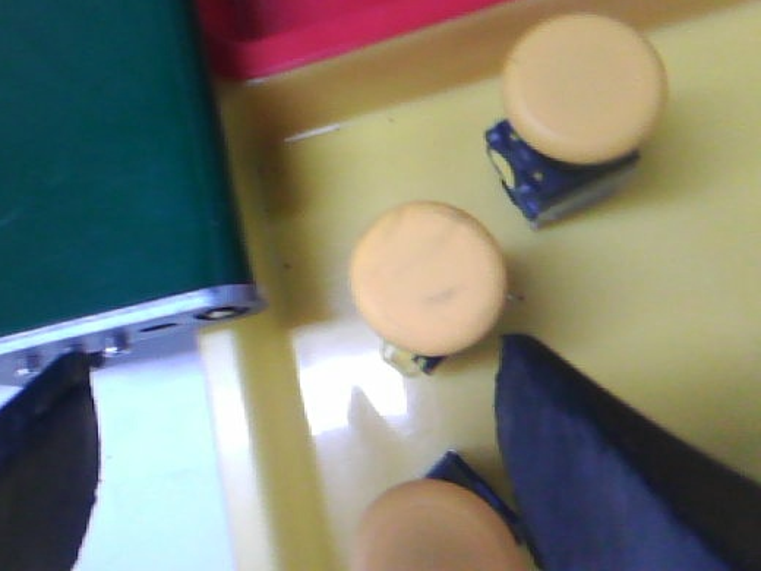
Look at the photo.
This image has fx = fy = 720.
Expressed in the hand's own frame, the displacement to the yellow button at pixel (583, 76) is 7.1cm to the right, 3.7cm up and 8.4cm forward.
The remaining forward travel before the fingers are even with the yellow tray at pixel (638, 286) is 11.7cm.
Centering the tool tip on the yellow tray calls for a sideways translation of 11.1cm to the right.
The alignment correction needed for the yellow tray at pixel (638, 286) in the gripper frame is 11.1cm to the right and 3.8cm down.
